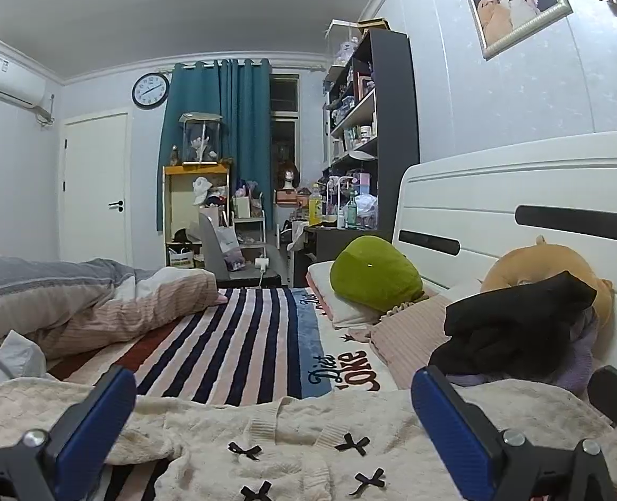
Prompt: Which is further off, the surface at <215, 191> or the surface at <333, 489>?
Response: the surface at <215, 191>

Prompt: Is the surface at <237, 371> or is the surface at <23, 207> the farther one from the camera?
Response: the surface at <23, 207>

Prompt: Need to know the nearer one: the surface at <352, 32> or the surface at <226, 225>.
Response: the surface at <352, 32>

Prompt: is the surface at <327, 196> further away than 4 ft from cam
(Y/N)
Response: Y

